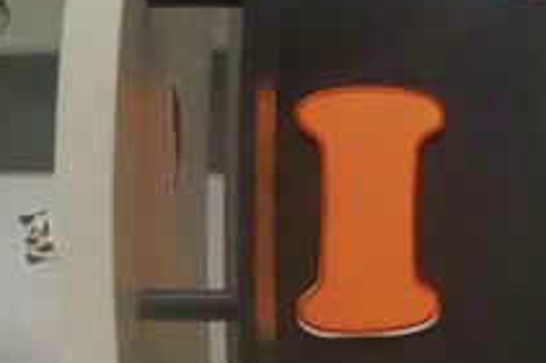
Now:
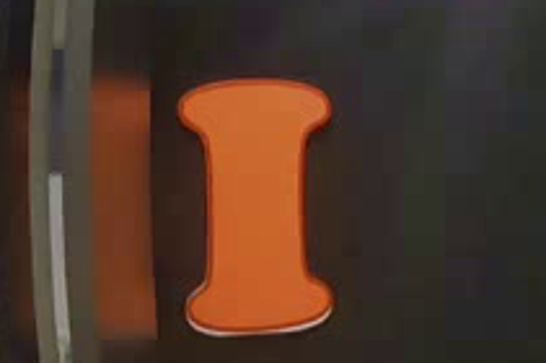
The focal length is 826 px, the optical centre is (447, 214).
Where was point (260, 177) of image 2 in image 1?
[373, 183]
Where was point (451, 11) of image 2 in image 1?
out of view
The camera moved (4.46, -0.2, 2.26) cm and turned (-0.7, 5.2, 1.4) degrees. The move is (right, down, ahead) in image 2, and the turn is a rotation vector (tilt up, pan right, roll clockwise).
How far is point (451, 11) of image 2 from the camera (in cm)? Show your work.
Same point in image 1: out of view, so can't triangulate
Depth by eye ≈ 102.8 cm
